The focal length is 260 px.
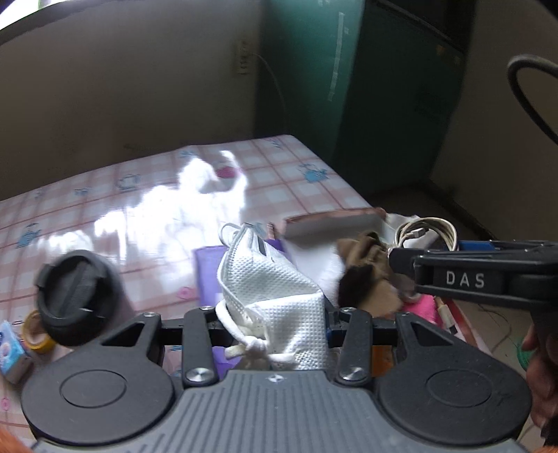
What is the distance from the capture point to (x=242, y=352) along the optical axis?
9.4 centimetres

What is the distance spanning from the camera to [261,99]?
106.5cm

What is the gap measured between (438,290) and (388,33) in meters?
0.80

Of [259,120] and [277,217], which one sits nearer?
[277,217]

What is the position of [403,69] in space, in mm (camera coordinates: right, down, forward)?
(415, -561, 657)

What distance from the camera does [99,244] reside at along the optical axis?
327 millimetres

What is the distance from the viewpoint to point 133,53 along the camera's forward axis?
27.10 inches

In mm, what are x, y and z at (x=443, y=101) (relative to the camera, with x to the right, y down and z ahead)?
(727, -605, 860)

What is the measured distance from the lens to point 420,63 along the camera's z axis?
2.174 ft

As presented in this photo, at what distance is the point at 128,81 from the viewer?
29.67 inches

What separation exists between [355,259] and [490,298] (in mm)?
196

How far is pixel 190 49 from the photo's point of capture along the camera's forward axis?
2.615 ft

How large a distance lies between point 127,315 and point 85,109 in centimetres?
101.3

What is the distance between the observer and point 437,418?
3.8 centimetres

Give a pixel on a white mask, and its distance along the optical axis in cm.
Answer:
(276,279), 11.6 cm

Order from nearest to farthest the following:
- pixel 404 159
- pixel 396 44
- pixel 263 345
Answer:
pixel 263 345 → pixel 396 44 → pixel 404 159

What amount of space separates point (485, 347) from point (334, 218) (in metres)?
0.31

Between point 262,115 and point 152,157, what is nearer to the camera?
point 152,157
